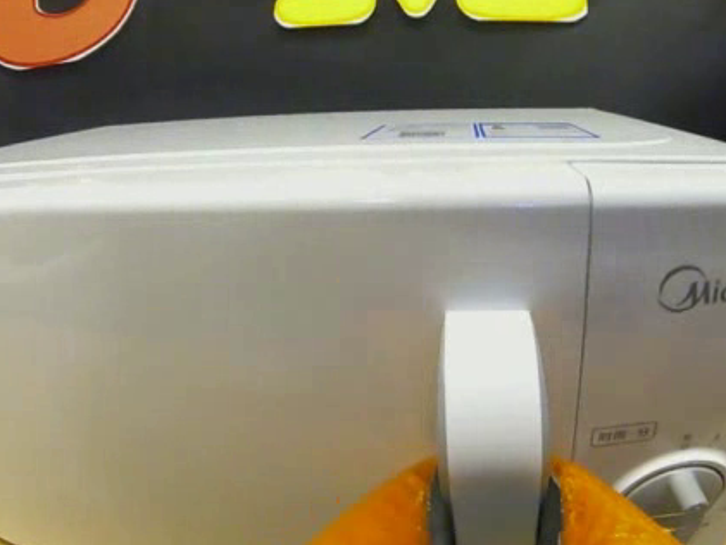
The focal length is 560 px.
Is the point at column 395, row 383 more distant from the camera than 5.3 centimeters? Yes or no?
Yes.
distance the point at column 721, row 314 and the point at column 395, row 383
8.2 centimeters.
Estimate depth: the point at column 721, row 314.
11.2 centimeters.
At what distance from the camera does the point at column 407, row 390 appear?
13.2 centimeters.
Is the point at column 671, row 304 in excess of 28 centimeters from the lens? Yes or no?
No.
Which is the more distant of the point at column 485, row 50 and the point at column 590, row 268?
The point at column 485, row 50.
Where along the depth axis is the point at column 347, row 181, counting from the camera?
12.1 centimeters.
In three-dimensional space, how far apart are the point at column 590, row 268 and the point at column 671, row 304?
2.3 centimeters.
